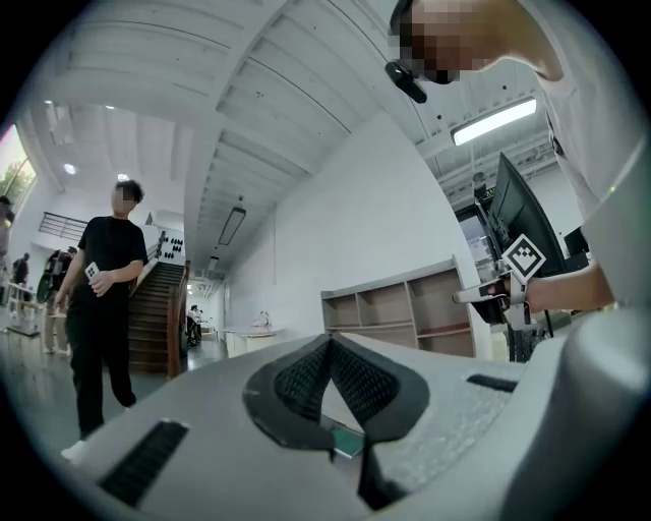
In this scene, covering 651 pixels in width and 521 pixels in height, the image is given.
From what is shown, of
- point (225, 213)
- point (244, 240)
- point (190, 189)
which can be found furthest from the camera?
point (244, 240)

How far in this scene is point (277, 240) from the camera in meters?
2.11

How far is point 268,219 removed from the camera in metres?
2.54

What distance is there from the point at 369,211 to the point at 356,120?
1.12m

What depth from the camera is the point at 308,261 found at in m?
1.53

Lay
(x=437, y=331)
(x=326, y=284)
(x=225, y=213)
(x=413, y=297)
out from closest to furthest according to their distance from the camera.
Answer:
(x=437, y=331), (x=413, y=297), (x=326, y=284), (x=225, y=213)

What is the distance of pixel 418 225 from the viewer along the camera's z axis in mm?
839

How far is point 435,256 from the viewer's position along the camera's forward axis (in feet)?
2.45

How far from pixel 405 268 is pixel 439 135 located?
1893 millimetres

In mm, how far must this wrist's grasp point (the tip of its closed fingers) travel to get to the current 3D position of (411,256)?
886

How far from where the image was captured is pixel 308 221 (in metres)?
1.64

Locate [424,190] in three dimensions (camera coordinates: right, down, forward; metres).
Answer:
(0.612, -0.432, 0.828)

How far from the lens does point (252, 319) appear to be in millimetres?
2398

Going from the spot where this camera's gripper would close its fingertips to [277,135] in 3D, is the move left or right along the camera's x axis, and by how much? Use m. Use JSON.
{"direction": "left", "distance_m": 0.525}

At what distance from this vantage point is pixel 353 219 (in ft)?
3.96

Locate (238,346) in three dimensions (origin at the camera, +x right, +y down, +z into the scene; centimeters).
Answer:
(-103.8, 102.2, 151.7)

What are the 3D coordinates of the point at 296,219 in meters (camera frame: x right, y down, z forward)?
(-0.378, -0.494, 1.837)

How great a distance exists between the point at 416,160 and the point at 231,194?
2.37 meters

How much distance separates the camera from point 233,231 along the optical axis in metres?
2.28

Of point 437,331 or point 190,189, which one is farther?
point 190,189

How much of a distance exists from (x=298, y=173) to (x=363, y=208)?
1264mm

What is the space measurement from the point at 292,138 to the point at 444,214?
1.62 meters

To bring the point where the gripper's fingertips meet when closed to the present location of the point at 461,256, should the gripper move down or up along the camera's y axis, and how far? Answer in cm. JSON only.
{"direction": "up", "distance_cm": 6.6}

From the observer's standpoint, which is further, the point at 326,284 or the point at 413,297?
the point at 326,284

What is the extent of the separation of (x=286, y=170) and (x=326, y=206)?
90.2 cm

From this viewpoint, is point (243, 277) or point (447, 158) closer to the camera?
point (447, 158)

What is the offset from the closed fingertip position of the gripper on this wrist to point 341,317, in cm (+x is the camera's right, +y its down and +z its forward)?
(9.8, 39.3, 101.6)
